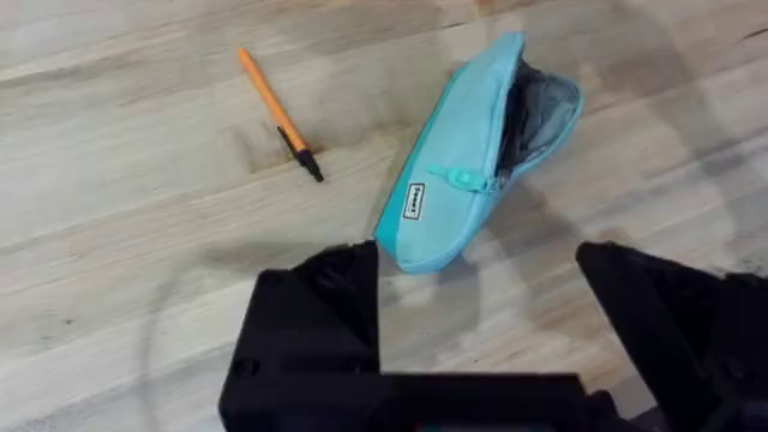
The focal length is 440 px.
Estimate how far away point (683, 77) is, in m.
0.517
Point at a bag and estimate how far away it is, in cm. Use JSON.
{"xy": [462, 168], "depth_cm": 35.0}
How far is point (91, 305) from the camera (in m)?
0.363
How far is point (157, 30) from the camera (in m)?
0.400
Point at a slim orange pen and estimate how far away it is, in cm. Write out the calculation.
Pixel: (279, 117)
Endpoints: (240, 49), (319, 181)
Span in the image = sqrt((319 - 240)^2 + (181 - 49)^2) = 154 px
Physical span ≈ 14.3 cm
Depth = focal length * physical span / span in the image = 440 * 14.3 / 154 = 40.9 cm
